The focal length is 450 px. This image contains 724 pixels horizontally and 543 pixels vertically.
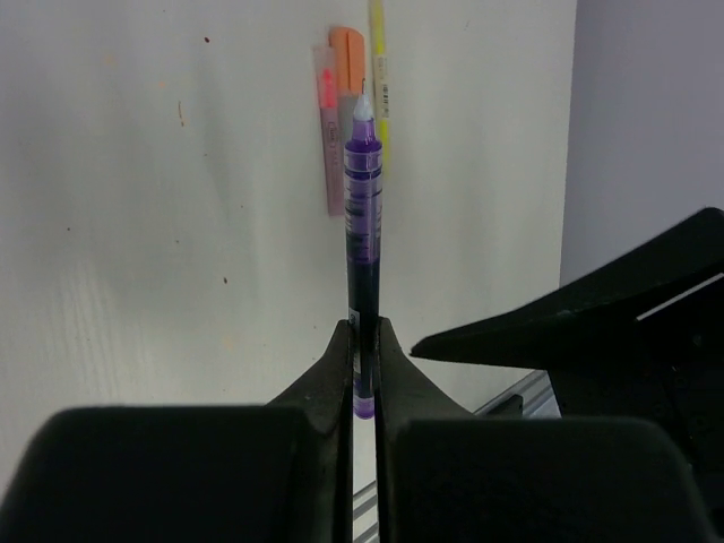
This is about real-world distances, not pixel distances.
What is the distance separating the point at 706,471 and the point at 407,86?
330 mm

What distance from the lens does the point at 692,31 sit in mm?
585

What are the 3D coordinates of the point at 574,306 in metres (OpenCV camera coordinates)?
(0.080, 0.013, 0.171)

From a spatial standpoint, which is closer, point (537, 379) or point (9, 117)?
point (9, 117)

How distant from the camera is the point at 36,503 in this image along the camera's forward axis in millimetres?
31

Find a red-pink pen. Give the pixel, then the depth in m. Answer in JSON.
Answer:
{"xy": [330, 136], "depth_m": 0.310}

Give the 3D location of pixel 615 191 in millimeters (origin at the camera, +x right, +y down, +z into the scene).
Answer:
(378, -125, 671)

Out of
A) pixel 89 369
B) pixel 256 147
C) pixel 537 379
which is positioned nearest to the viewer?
pixel 89 369

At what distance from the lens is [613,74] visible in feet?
2.135

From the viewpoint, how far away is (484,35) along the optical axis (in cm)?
45.3

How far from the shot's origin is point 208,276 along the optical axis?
0.264 meters

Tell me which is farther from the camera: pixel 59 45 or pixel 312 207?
pixel 312 207

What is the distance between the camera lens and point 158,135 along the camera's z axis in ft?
0.765

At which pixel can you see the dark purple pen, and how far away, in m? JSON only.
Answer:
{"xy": [362, 215], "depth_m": 0.113}

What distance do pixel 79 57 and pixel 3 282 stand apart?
10.8cm

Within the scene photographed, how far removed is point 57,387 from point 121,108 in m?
0.141

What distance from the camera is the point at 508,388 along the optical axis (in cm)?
59.3

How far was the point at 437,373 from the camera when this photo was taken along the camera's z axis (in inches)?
18.07

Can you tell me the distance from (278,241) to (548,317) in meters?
0.185

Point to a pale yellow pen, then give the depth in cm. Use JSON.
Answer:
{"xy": [378, 68], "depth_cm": 34.1}

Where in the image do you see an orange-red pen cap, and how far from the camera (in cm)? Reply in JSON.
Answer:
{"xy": [348, 54], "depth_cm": 30.3}
